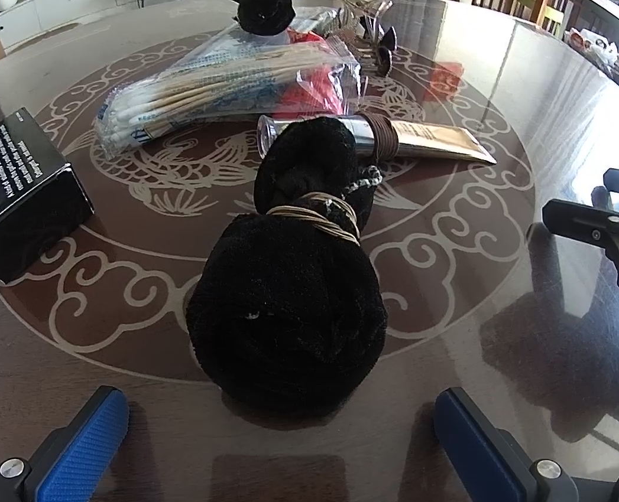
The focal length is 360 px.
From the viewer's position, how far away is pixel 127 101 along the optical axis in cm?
17.5

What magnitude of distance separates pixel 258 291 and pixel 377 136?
0.390ft

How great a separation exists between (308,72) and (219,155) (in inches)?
2.62

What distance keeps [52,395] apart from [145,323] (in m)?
0.048

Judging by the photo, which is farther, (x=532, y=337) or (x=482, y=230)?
(x=482, y=230)

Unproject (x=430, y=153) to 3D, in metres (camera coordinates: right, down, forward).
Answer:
(0.066, -0.054, 0.188)

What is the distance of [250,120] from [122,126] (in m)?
0.074

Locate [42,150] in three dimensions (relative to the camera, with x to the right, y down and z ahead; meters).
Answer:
(-0.124, -0.052, 0.136)

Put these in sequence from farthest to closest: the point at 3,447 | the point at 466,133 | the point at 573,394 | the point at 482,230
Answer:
the point at 466,133
the point at 482,230
the point at 573,394
the point at 3,447

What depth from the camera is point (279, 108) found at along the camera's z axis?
0.616 ft

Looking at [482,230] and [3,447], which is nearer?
[3,447]

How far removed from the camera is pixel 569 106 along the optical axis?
0.295 meters

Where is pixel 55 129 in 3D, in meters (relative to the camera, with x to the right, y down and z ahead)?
(-0.178, -0.093, 0.207)

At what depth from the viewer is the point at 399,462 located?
103 mm

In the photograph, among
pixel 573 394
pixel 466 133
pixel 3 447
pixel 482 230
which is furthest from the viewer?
pixel 466 133

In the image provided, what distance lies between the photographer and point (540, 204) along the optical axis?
0.613ft

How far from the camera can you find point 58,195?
0.431ft

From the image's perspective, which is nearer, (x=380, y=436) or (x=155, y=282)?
(x=380, y=436)

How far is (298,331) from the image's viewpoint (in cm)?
9.1

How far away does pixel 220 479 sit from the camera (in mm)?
96

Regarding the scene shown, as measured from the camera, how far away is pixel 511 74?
0.313m

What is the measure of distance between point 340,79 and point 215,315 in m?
0.157

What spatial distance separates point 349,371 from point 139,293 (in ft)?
0.291
